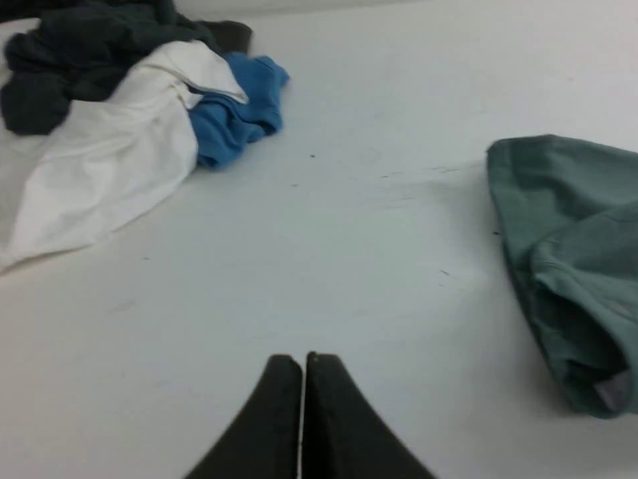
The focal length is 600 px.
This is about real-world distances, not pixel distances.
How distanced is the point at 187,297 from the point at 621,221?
0.309 metres

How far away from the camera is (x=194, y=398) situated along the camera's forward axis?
0.355 metres

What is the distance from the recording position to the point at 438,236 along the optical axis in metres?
0.462

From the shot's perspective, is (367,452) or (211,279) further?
(211,279)

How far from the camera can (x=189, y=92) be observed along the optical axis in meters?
0.546

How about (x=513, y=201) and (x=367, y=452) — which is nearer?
(x=367, y=452)

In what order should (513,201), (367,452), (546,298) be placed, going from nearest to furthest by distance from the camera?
(367,452) → (546,298) → (513,201)

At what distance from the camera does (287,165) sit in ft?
1.767

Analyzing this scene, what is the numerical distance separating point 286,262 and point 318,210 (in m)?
0.065

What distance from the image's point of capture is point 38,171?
1.513 feet

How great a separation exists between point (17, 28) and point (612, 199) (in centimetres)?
64.0

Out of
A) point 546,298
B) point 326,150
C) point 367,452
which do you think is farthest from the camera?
point 326,150

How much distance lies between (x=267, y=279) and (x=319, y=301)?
44 millimetres

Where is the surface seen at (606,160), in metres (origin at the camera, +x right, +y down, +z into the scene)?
(0.221, -0.061, 0.475)

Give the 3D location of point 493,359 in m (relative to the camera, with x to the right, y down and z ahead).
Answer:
(0.107, 0.074, 0.374)

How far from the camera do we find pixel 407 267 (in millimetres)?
437

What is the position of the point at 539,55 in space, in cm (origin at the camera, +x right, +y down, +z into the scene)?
(24.6, -20.6, 68.9)

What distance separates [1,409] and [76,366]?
1.88 inches

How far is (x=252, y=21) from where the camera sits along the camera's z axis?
783mm

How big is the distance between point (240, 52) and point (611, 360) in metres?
0.505

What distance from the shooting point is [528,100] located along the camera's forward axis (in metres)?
0.615

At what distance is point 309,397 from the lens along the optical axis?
98 millimetres

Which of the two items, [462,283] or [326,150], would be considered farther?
[326,150]
